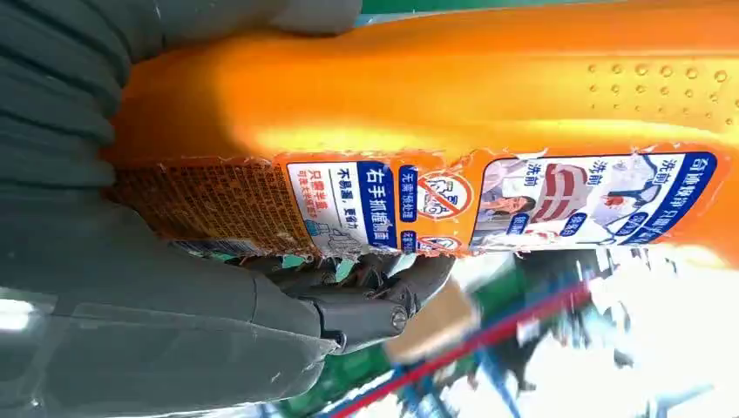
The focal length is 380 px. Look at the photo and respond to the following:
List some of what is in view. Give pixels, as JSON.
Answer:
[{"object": "lifted bottle", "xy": [454, 138]}]

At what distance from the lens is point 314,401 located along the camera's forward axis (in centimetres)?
246.5
